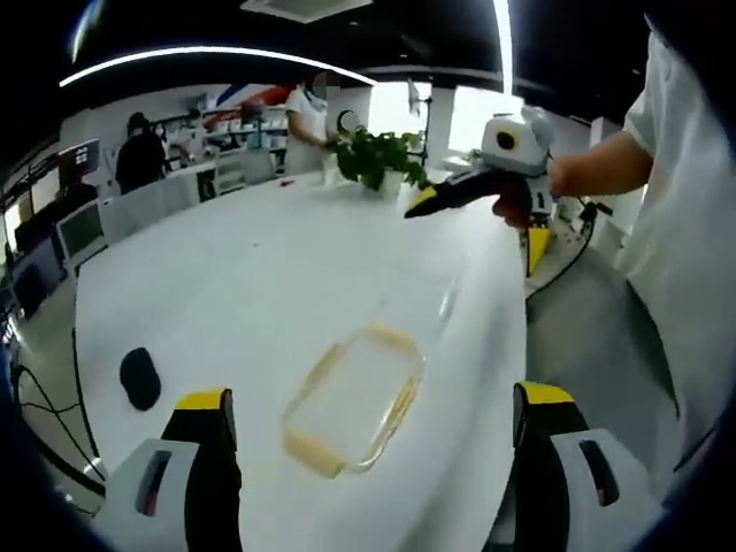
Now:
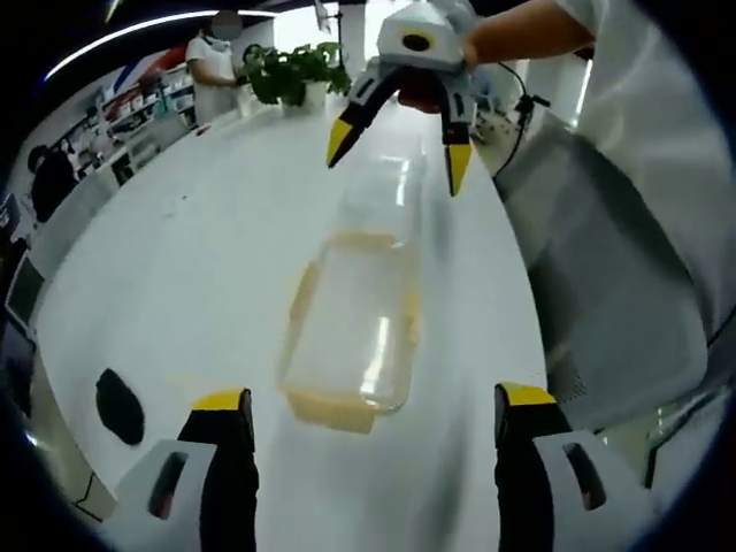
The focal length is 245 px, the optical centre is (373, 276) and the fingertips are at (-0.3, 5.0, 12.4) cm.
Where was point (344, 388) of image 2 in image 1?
[329, 442]
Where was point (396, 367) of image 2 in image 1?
[374, 441]
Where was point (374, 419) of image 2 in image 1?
[342, 470]
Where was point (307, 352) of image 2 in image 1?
[309, 411]
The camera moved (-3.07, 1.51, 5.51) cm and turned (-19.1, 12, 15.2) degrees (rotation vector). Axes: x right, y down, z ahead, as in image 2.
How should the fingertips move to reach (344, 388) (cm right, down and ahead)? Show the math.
Same point in image 1: (329, 442)
Lens distortion: too large to triangulate
Depth by eye ~ 18.1 cm
Right of the camera ~ -2.3 cm
Down from the camera ~ 9.0 cm
From the fingertips = (right, down, depth) - fingertips = (-2.3, 9.0, 18.1) - (-0.3, 5.0, 12.4) = (-2.0, 4.0, 5.7) cm
Is that point where the fingertips would close? no
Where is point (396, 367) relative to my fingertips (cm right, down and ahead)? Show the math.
Same point in image 1: (374, 441)
Lens distortion: too large to triangulate
Depth by eye ~ 19.4 cm
Right of the camera ~ 1.9 cm
Down from the camera ~ 7.6 cm
From the fingertips = (right, down, depth) - fingertips = (1.9, 7.6, 19.4) - (-0.3, 5.0, 12.4) = (2.2, 2.6, 7.0) cm
Is that point where the fingertips would close? no
